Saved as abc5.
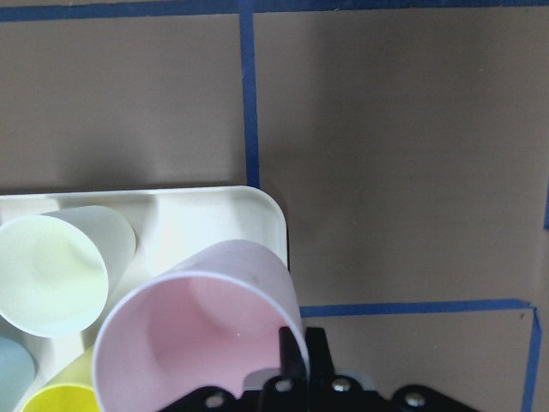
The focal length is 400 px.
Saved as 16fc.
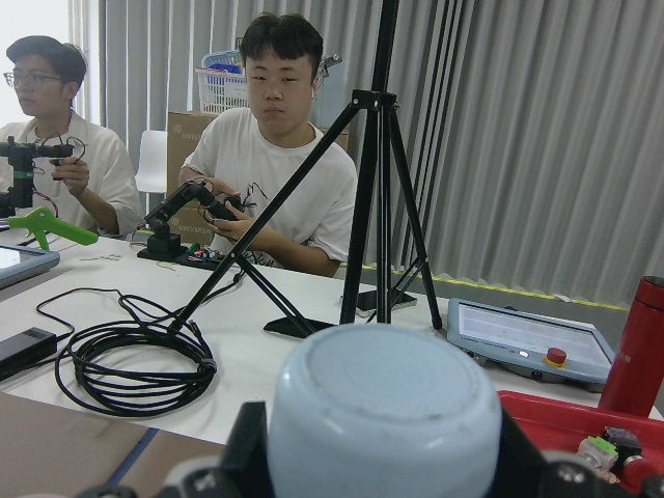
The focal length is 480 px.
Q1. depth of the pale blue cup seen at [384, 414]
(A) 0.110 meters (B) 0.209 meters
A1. A

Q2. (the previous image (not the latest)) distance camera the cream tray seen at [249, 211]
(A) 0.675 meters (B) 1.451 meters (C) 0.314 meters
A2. C

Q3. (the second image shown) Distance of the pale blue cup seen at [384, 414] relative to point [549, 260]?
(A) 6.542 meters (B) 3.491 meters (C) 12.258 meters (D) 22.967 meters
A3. B

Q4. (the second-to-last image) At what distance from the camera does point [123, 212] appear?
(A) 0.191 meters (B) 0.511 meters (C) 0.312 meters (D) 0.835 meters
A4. C

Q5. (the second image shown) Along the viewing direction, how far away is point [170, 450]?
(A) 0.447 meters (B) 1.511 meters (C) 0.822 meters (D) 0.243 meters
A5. A

